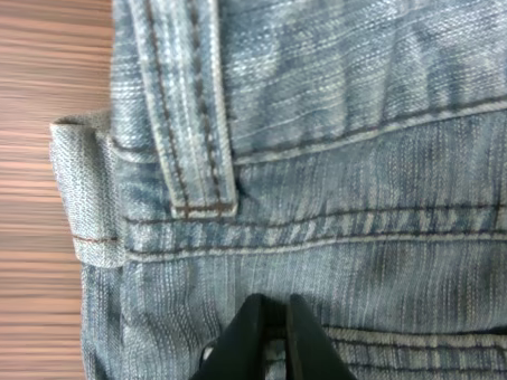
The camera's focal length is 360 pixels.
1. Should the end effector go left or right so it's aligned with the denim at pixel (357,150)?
right
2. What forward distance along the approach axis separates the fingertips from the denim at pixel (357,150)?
0.9 in
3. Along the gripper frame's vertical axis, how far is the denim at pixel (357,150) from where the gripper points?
up 1.4 in
